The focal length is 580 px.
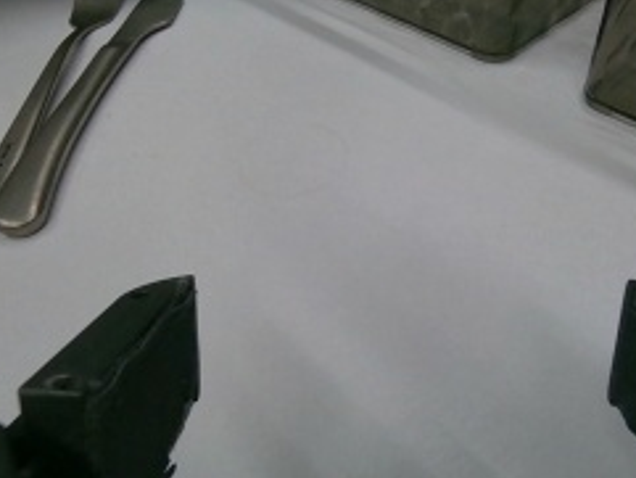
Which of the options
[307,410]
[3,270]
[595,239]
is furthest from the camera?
[3,270]

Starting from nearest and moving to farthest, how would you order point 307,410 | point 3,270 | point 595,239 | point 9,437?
point 9,437 → point 307,410 → point 595,239 → point 3,270

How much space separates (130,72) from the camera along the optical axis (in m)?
0.257

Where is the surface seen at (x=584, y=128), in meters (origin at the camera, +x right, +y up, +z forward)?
(0.094, 0.039, 0.198)

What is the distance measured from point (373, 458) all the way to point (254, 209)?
3.61 inches

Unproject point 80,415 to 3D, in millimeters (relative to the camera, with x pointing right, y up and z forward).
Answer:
(-25, -19, 62)

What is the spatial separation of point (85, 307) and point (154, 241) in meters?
0.029

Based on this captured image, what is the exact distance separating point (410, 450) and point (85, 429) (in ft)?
0.281

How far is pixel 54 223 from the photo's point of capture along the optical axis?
197mm

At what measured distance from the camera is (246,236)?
0.181 m

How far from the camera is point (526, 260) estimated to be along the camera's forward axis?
16.2 centimetres

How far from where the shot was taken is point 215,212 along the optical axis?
191 millimetres

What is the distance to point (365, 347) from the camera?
0.149 meters

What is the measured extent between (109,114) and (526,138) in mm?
161

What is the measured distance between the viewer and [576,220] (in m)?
0.169

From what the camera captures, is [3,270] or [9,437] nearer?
[9,437]

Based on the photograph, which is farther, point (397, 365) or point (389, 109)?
point (389, 109)

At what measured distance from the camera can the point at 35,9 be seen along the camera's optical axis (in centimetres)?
31.3

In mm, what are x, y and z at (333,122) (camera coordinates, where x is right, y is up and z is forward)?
(6, 43, 216)

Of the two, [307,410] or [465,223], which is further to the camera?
[465,223]

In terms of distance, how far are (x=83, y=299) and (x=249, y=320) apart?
5.2 centimetres

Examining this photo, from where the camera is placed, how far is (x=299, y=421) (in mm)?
137

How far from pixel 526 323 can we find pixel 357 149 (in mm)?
88
